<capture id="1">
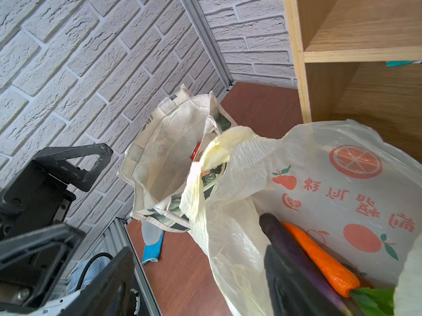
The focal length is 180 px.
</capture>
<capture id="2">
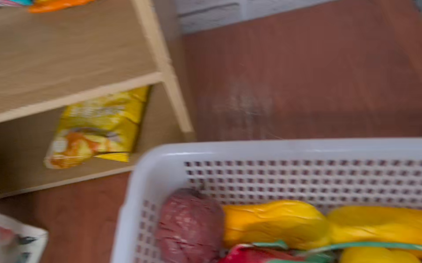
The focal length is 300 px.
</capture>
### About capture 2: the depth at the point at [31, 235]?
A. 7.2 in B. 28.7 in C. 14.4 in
C

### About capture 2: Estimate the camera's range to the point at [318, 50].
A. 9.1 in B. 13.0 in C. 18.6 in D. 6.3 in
C

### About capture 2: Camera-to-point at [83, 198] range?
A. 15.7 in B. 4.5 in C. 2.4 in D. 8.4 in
A

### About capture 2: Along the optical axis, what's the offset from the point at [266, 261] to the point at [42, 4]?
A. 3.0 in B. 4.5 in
A

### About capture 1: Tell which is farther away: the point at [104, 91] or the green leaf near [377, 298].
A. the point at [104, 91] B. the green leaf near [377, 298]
A

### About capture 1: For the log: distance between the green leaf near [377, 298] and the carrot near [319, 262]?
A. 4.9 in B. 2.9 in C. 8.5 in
B

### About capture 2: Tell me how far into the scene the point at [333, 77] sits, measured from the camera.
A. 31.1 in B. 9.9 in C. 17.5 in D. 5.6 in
C

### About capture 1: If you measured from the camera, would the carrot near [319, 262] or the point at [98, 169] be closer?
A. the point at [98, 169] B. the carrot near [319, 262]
A

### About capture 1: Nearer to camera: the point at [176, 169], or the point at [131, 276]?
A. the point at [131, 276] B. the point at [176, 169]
A

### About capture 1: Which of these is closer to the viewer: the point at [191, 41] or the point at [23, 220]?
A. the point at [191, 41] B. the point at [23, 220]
B

